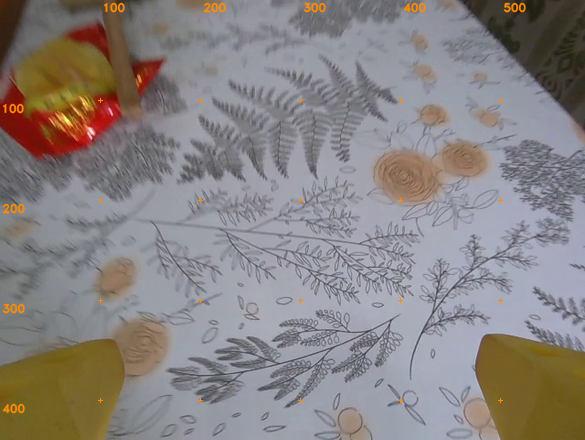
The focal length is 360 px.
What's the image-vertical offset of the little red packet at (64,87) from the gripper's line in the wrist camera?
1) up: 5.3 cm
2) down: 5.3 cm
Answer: 1
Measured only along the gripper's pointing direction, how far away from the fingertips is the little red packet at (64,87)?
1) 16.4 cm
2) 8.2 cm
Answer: 1
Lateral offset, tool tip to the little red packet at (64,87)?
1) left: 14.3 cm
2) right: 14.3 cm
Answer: 1
